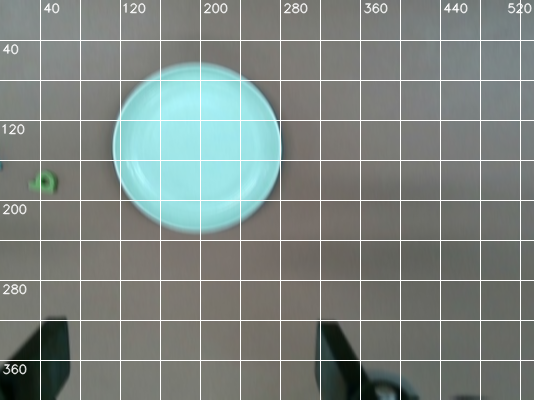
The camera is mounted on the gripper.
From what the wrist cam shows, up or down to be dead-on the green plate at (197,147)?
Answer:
Up
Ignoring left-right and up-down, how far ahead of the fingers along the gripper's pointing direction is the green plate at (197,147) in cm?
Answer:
36.3 cm
